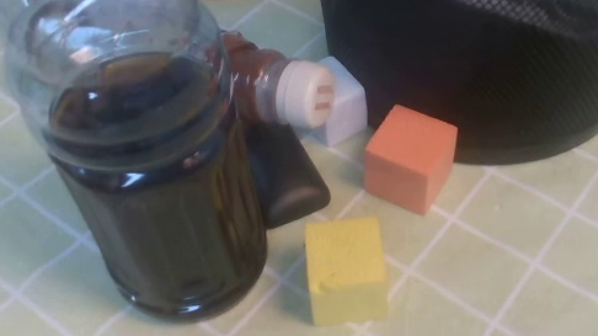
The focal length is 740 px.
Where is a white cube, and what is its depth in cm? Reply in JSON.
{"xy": [346, 122], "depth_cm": 39.8}
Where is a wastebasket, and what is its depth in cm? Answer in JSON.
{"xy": [498, 11], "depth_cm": 33.2}
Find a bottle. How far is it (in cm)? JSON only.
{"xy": [118, 73], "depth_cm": 23.7}
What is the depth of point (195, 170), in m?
0.28
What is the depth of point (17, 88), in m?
0.24
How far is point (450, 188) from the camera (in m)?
0.39
